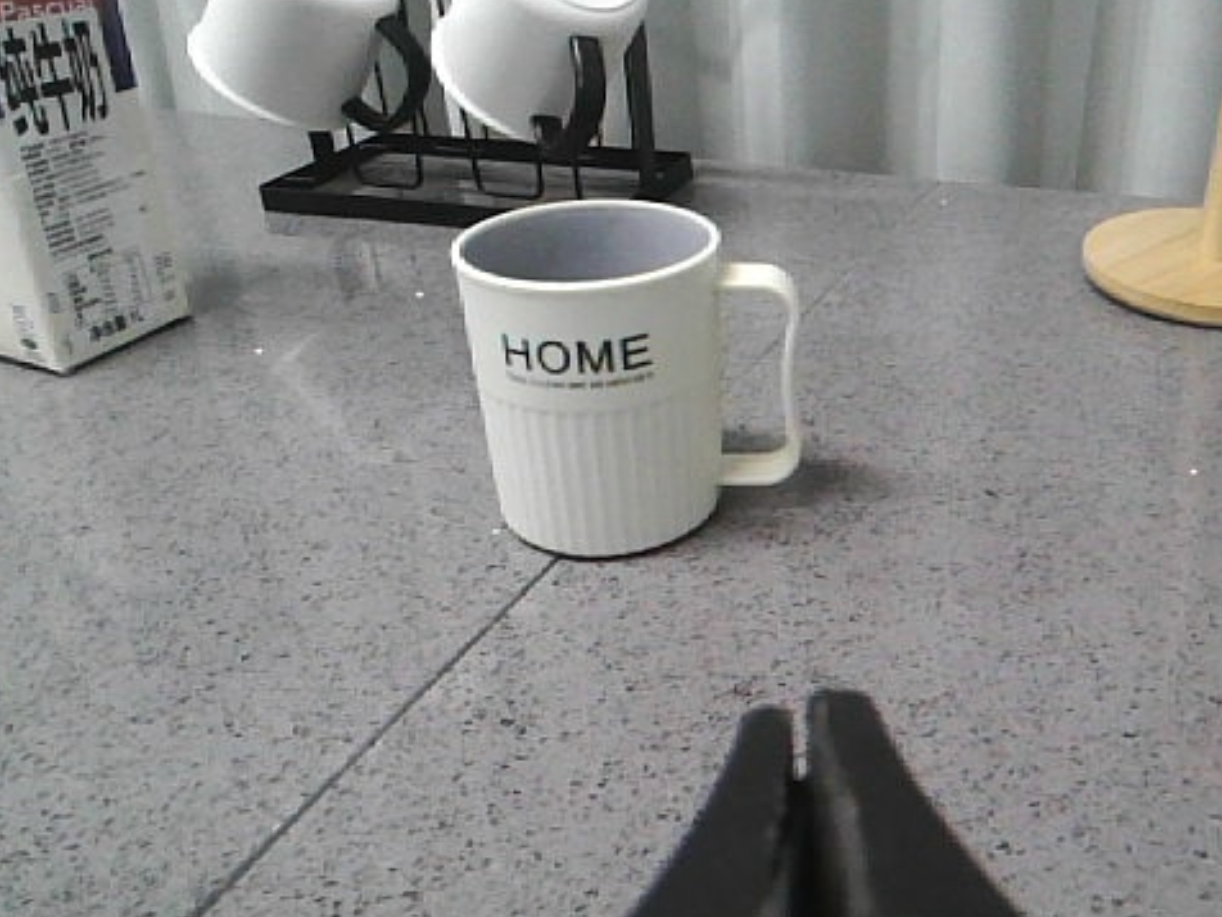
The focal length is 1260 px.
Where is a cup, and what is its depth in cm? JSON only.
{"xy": [591, 296], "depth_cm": 35.9}
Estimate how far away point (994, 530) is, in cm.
41.9
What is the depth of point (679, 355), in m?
0.382
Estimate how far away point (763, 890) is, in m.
0.081
